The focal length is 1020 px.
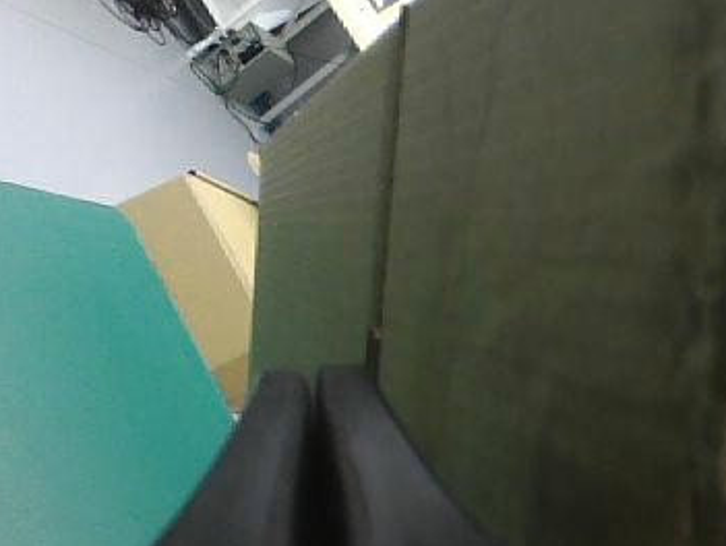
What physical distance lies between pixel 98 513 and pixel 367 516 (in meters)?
0.682

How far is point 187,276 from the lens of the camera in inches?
50.10

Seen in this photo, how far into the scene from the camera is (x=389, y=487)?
3.56 inches

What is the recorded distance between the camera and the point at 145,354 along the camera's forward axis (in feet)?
2.996

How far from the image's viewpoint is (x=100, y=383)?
0.819 meters

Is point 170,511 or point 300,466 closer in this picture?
point 300,466

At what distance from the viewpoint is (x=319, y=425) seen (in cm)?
10.4

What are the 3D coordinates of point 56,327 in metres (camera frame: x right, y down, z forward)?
(-0.244, 0.044, 0.811)

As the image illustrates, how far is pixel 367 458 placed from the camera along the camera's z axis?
0.312ft

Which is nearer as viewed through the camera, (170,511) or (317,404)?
(317,404)

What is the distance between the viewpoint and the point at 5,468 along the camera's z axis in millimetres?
666

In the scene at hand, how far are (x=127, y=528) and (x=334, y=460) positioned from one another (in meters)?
0.690

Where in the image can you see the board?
(642, 247)

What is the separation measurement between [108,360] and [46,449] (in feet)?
0.483

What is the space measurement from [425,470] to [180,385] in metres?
0.863

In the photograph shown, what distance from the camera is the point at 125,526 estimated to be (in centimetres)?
74.5

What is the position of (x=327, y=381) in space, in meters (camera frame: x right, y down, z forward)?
(-0.004, 0.012, 0.112)
